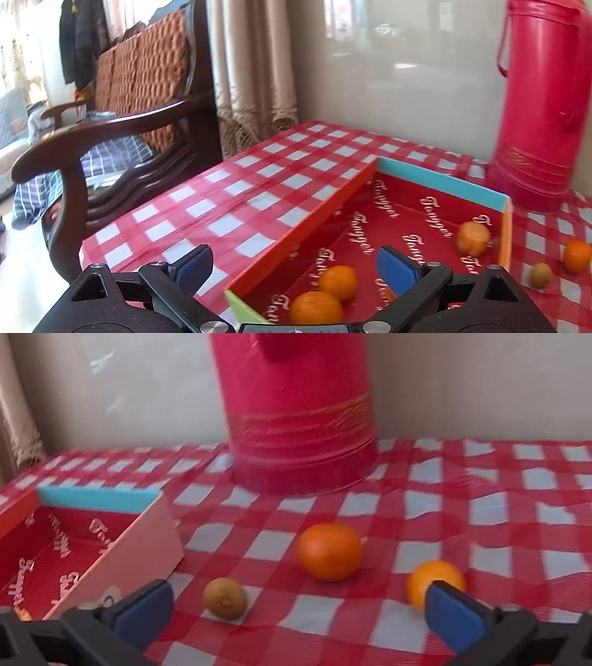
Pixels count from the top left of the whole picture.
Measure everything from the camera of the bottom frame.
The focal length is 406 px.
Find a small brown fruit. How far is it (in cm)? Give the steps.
Position in the image: (225, 596)
Edge pixels: (225, 577), (225, 619)
Span in pixels = 619 - 577 = 42 px
Real span ≈ 2.5 cm
Distance = focal length × real span / span in pixels = 406 × 2.5 / 42 = 24.2 cm
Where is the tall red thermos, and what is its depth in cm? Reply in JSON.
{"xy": [289, 336], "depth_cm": 29.3}
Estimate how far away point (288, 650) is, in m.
0.21
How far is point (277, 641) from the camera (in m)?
0.22
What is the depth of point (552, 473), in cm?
32.4
